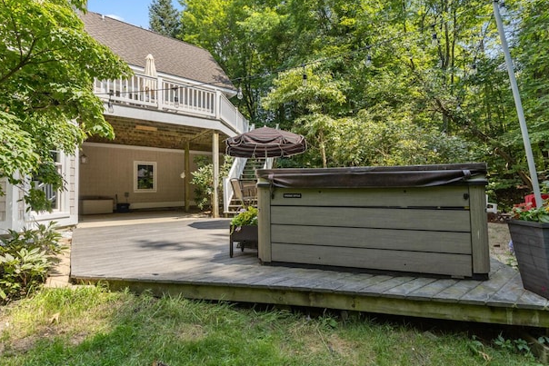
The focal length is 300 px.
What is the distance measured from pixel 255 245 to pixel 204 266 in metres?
0.70

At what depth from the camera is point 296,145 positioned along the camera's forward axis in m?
6.81

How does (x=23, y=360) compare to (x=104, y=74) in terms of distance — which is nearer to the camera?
(x=23, y=360)

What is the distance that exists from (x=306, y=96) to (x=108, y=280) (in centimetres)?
971

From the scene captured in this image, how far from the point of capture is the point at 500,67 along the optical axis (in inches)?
348

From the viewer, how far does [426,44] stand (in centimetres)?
1109

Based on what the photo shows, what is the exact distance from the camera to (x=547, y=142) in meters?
7.05

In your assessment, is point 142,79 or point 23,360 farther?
point 142,79

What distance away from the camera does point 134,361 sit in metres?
1.90

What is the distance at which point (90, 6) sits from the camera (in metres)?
9.66

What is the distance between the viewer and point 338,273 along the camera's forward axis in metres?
2.85

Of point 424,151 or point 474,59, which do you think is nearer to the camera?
point 424,151

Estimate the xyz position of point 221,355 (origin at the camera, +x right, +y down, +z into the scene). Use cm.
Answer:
(-34, 112, 197)

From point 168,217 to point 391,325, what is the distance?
25.9 ft

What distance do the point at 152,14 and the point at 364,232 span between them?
2812 cm

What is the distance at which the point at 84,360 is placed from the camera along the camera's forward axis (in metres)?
1.91

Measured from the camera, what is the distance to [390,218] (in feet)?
8.96

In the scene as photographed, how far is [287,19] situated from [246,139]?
1110 cm

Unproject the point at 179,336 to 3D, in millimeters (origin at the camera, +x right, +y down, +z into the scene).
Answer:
(-685, 1109, 2200)

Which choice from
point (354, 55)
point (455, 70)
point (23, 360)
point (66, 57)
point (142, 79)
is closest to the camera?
point (23, 360)

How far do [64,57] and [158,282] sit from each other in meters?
2.31

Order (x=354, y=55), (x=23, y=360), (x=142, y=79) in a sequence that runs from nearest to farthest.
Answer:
(x=23, y=360)
(x=142, y=79)
(x=354, y=55)

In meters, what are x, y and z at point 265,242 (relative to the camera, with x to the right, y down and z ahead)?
(-0.09, 0.63, 3.19)
